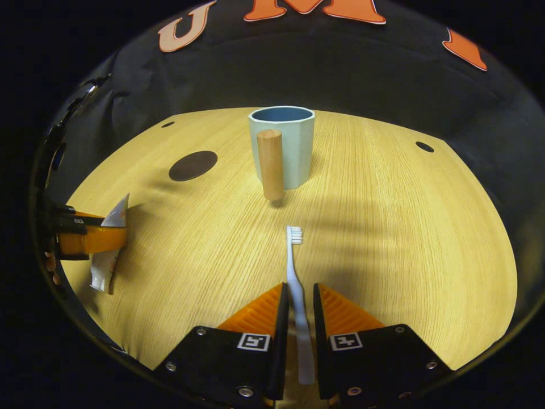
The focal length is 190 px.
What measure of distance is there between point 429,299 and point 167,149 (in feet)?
1.81

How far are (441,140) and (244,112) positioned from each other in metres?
0.63

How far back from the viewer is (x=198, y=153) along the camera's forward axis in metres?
0.33

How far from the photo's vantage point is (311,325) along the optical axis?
11.1 cm

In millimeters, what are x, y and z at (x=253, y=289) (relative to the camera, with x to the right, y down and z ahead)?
(-19, 84, 144)

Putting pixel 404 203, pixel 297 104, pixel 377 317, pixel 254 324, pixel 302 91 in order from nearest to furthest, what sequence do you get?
pixel 254 324
pixel 377 317
pixel 404 203
pixel 302 91
pixel 297 104

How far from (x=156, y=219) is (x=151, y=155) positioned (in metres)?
0.26

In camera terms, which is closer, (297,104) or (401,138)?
(401,138)

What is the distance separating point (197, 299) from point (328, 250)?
0.14 meters

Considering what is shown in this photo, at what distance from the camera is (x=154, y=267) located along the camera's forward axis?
163 mm

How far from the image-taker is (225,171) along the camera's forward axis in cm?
26.9

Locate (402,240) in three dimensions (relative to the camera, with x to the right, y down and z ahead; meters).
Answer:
(0.141, 0.045, 0.158)

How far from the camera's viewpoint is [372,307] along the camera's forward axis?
0.382 ft

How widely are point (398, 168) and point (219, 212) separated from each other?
288 millimetres

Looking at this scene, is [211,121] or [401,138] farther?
[211,121]

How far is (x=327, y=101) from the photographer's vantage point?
0.43 meters

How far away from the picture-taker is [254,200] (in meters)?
0.22

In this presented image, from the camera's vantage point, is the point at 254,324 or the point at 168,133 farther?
the point at 168,133

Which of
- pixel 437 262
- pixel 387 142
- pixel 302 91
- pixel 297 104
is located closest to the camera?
pixel 437 262

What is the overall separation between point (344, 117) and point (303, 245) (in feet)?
1.43

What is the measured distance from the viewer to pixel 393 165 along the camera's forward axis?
0.26 m

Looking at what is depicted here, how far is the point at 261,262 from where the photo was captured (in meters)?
0.16

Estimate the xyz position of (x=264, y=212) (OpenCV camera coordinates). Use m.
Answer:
(-0.009, 0.010, 0.205)
